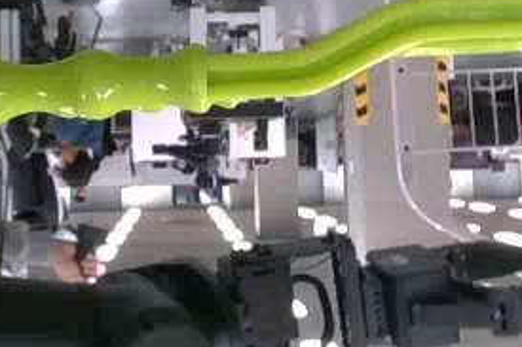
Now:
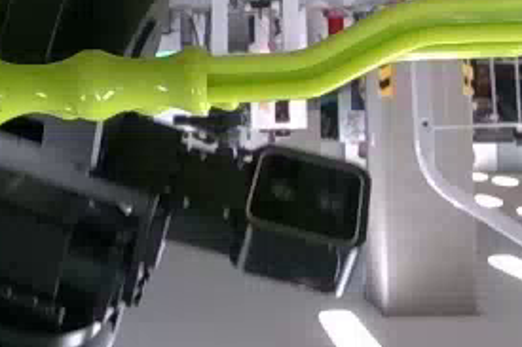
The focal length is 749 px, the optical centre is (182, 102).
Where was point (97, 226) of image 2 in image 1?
moved
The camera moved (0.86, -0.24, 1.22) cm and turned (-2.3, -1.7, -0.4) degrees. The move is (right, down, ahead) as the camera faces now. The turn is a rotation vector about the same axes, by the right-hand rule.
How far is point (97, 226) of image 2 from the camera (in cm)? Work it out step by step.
In image 1: it moved, so can't triangulate
Depth ≈ 28.6 cm
